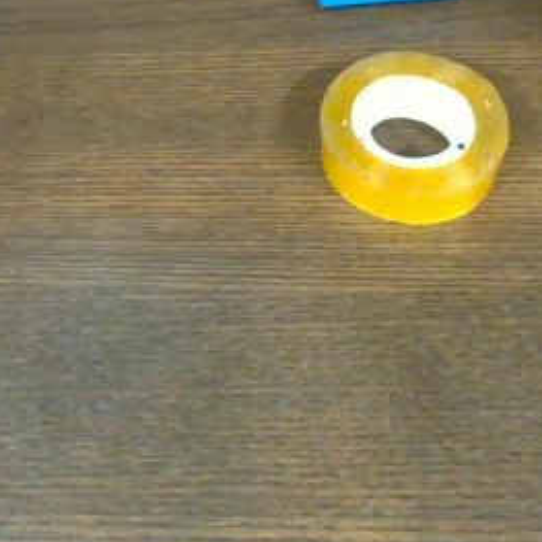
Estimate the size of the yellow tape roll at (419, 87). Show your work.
Actual size ≈ 5.5 cm
Opposite edges: (322, 138), (507, 138)
Apparent size = 507 - 322 = 185 px
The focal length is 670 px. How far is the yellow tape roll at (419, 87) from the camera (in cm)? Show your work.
Depth = focal length × actual size / apparent size = 670 × 5.5 / 185 = 19.9 cm
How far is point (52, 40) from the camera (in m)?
0.261
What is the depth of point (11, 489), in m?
0.182
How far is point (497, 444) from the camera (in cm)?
17.5
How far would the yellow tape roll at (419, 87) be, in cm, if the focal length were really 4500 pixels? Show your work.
Depth = focal length × actual size / apparent size = 4500 × 5.5 / 185 = 133.8 cm
